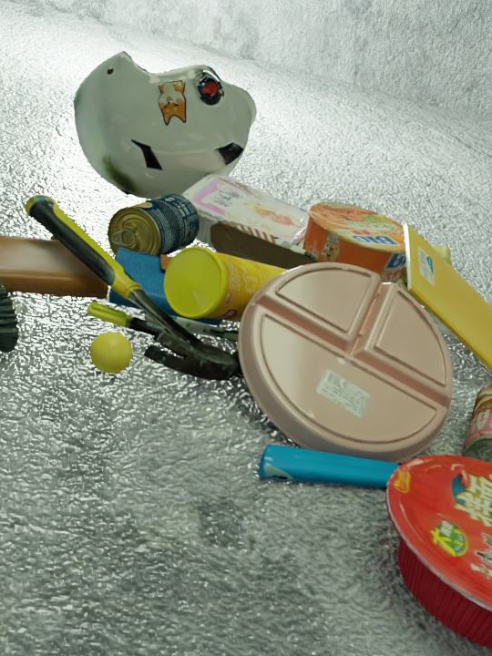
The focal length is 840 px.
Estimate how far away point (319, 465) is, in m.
0.74
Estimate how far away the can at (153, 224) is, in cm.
106.6
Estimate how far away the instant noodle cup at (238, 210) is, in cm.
115.7
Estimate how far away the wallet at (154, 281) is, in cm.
97.4
